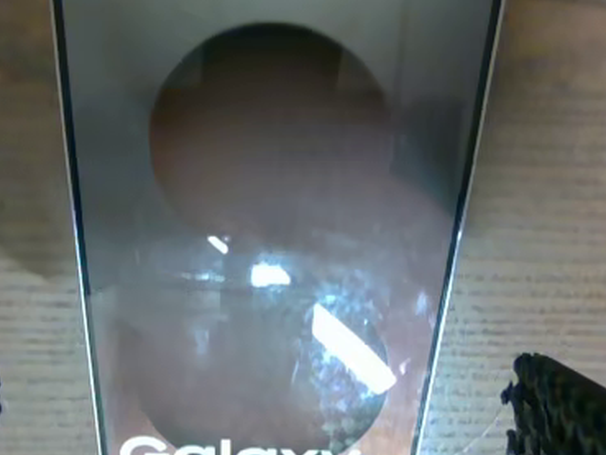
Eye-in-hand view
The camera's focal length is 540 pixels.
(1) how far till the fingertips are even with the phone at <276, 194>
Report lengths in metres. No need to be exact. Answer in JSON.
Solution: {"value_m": 0.02}
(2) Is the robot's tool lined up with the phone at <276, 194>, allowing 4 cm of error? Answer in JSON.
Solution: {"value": true}
